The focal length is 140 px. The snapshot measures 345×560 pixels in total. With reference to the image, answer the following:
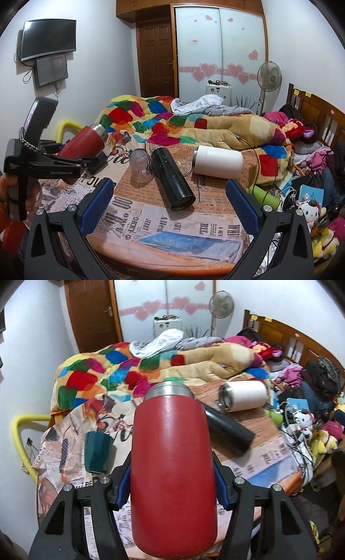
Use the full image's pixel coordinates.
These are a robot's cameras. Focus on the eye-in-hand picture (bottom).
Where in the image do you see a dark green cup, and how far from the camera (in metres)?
(97,451), 0.251 metres

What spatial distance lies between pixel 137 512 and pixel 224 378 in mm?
695

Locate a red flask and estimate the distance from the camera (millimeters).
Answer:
[174,471], 71 millimeters

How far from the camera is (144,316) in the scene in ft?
4.95

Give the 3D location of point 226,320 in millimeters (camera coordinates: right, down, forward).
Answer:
(803, -1490, 1525)

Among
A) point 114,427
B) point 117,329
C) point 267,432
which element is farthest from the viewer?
point 117,329

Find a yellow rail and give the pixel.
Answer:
(19, 440)

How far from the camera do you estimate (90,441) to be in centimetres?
25.7

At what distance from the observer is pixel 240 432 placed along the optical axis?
0.26 meters

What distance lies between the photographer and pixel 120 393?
60.9 centimetres

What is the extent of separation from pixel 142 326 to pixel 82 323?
4.150 feet

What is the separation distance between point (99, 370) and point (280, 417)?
0.97 meters

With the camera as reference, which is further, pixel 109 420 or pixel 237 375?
pixel 237 375

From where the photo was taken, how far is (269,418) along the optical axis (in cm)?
34.6

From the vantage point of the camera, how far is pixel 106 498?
61 mm

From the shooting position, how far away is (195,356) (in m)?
0.68

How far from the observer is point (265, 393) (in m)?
0.32

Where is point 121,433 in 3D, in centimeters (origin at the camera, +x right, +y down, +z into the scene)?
(-13.5, 3.7, 34.4)

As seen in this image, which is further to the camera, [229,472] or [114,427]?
[114,427]

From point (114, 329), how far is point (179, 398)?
8.836 feet
